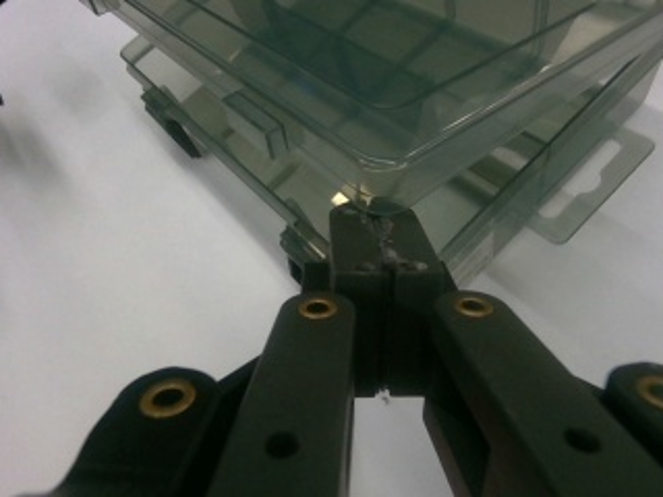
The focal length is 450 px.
Operator: The spot at pixel (79, 92) — depth?
Robot: 29.9 centimeters
Operator: Compute the depth of the spot at pixel (282, 193) in camera coordinates.
Robot: 20.2 centimeters
Operator: Estimate the distance from the camera to the spot at pixel (396, 460).
Robot: 14.0 centimeters
Operator: The spot at pixel (657, 290): less than 20 centimeters from camera?
Robot: yes
Operator: The spot at pixel (106, 247) is how far from the camera?
Robot: 22.4 centimeters
